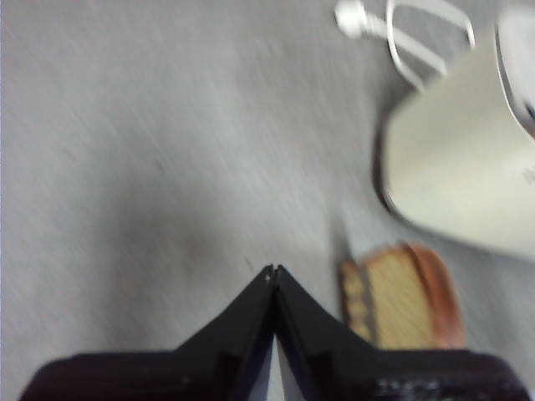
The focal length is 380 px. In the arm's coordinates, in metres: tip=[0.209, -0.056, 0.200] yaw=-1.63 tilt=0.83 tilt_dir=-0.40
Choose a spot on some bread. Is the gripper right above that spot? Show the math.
Bread: at (402, 296)
Spot straight below the gripper: (191, 327)
Error right in the image: about 0.124 m
Error up in the image: about 0.014 m
Image right, in the arm's axes = (cos(yaw), sin(yaw)) = (cos(-1.63), sin(-1.63)) = (-0.059, -0.998)
Image up, in the arm's axes = (-sin(yaw), cos(yaw)) = (0.998, -0.059)
Move = error right * image right + error up * image up = 0.124 * (-0.059, -0.998) + 0.014 * (0.998, -0.059) = (0.007, -0.125) m
Target = tip + move = (0.209, -0.056) + (0.007, -0.125) = (0.216, -0.181) m
Length of the move = sqrt(0.007^2 + (-0.125)^2) = 0.125 m
Lined up (within 0.02 m)? 0.125 >= 0.02, so no
